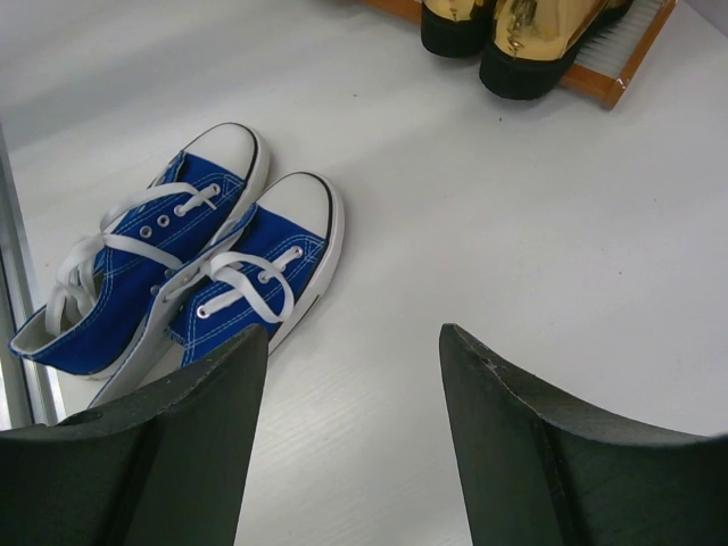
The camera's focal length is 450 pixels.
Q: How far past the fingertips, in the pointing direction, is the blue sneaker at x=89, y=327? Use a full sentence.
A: Measured along the approach axis, the fingertips are short of the blue sneaker at x=89, y=327 by 0.092 m.
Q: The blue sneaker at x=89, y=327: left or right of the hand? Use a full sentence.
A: In the photo, the blue sneaker at x=89, y=327 is found to the left of the gripper.
